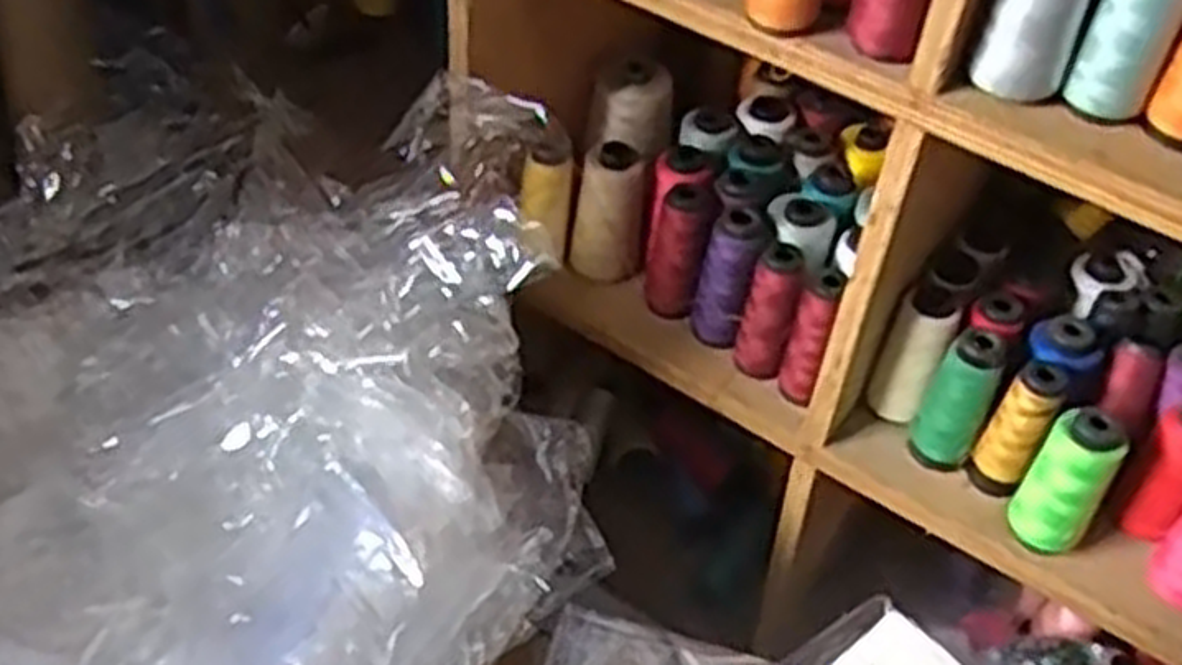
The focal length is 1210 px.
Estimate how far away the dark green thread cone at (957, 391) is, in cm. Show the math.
Edge pixels: (986, 331), (928, 466)
Actual span ≈ 10.5 cm
Span in the image = √((986 − 928)² + (466 − 331)²) = 147 px
Distance = focal length × actual span ÷ span in the image = 1210 × 10.5 ÷ 147 = 86.4 cm
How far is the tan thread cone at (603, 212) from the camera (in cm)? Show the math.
Edge pixels: (617, 141), (601, 282)
Actual span ≈ 11.7 cm
Span in the image = √((617 − 601)² + (282 − 141)²) = 142 px
Distance = focal length × actual span ÷ span in the image = 1210 × 11.7 ÷ 142 = 99.7 cm
